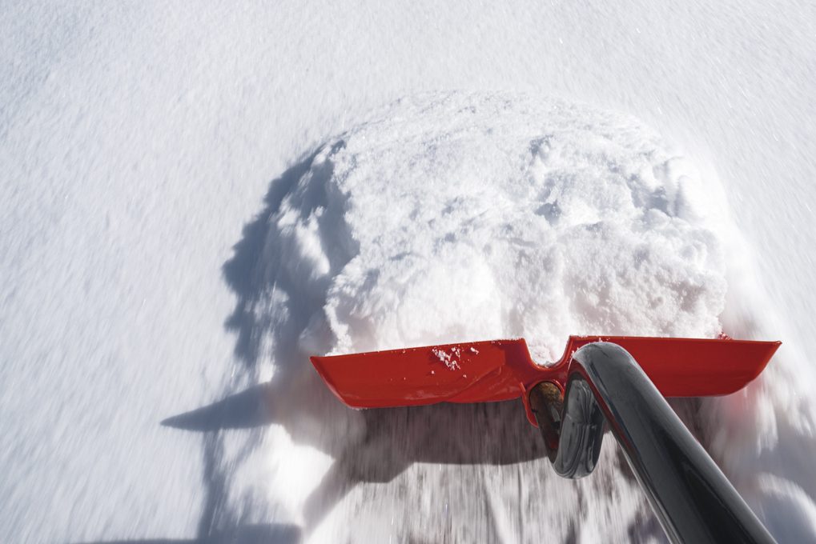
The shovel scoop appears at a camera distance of 24.4 inches.
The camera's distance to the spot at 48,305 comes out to 32.6 inches.
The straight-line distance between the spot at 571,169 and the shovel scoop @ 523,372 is 12.8 inches.
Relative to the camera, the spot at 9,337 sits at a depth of 31.6 inches.
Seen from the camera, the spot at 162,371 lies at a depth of 29.1 inches.
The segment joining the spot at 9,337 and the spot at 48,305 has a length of 2.3 inches.
